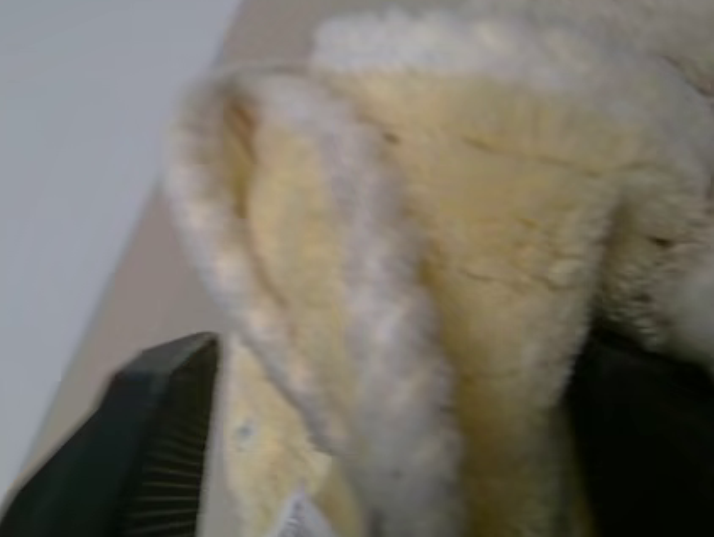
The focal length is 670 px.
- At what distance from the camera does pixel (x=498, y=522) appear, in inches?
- 3.1 in
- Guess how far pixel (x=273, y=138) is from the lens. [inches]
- 3.5 in
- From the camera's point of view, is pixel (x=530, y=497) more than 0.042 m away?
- yep
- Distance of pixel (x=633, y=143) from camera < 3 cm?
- nope
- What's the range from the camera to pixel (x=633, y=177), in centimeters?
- 7.6 cm
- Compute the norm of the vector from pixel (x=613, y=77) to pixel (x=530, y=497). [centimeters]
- 4.9 cm
